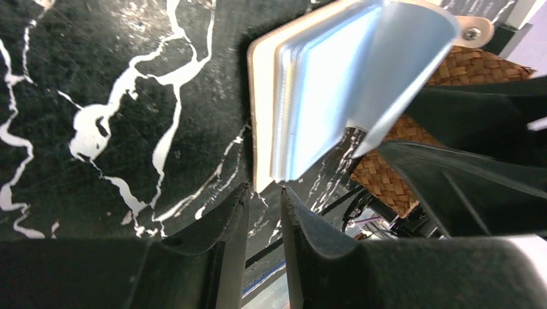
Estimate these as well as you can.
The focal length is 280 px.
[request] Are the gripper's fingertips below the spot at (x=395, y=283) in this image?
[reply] No.
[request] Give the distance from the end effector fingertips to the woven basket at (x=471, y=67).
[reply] The gap is 25.6 cm.
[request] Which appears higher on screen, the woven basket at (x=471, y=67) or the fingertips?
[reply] The woven basket at (x=471, y=67) is higher in the camera image.
